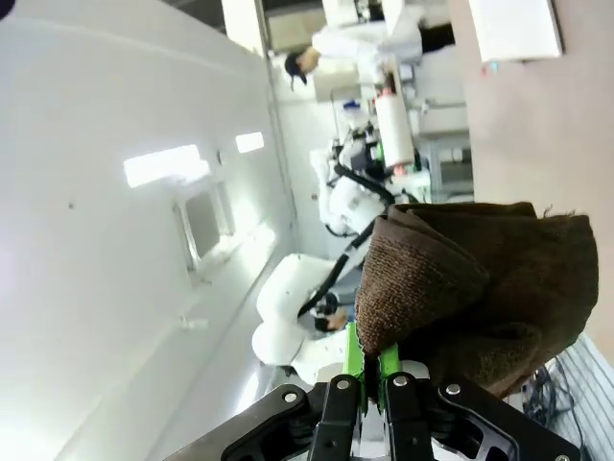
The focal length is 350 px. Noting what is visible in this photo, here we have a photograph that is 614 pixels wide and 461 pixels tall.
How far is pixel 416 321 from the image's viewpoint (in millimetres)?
124

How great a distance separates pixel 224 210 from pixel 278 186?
6.384 feet

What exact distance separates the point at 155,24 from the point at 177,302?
7.528ft

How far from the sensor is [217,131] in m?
3.420

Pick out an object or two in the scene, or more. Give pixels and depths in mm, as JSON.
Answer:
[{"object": "cloth", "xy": [480, 278], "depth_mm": 125}]

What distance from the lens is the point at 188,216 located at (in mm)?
2757

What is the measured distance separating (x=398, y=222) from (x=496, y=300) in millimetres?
56

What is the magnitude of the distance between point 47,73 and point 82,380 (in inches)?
65.26

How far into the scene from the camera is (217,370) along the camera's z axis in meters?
2.916

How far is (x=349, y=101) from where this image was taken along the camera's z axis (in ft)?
17.672

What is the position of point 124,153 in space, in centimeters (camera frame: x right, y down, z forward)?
(-116.2, -57.4, 203.7)

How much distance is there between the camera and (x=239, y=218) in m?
3.797

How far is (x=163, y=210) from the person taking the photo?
244.8cm

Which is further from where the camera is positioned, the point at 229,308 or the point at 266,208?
the point at 266,208

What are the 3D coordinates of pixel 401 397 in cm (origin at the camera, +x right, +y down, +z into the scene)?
(2.8, 4.4, 9.0)

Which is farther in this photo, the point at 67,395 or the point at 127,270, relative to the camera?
the point at 127,270

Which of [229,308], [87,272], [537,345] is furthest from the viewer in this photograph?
[229,308]

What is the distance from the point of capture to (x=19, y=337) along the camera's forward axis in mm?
1170
